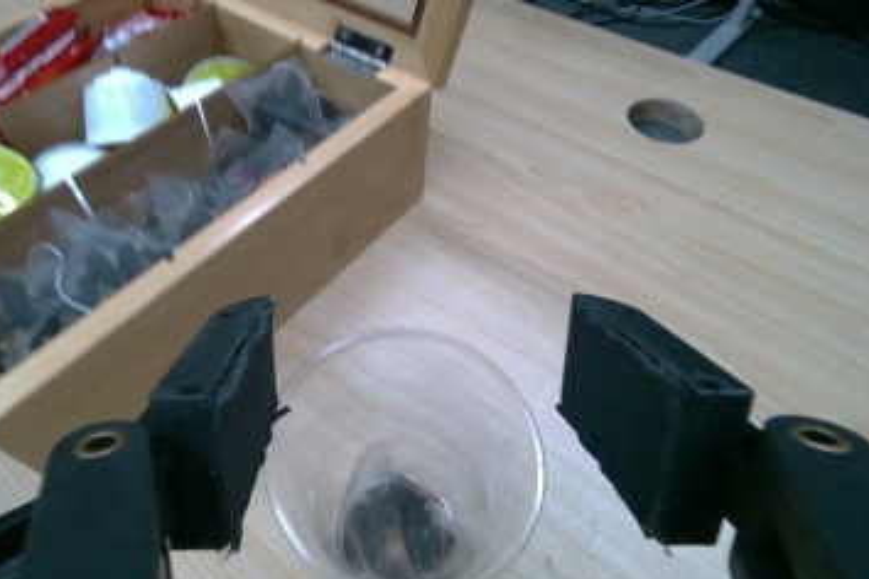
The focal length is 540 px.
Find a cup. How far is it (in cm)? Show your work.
Position in the image: (123, 94)
Edges: (84, 106), (170, 106)
Apparent span = 170 − 84 = 86 px
Physical span ≈ 4.1 cm
Distance from the camera = focal length × physical span / apparent span = 540 × 4.1 / 86 = 25.7 cm
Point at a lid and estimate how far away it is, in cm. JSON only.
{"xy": [416, 25], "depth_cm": 25.6}
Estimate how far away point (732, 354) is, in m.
0.256
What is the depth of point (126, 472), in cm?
6.0
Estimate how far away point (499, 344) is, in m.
0.259
